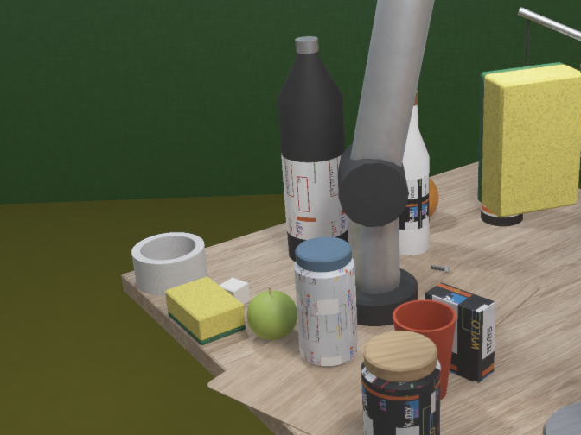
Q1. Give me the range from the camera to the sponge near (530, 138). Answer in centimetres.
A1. 63.5 centimeters.

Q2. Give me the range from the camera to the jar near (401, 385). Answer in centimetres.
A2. 81.6 centimeters.

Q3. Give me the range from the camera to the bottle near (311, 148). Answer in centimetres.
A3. 120.3 centimeters.

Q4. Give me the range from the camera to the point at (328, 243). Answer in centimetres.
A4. 101.4 centimeters.

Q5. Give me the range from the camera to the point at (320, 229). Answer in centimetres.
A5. 125.1 centimeters.

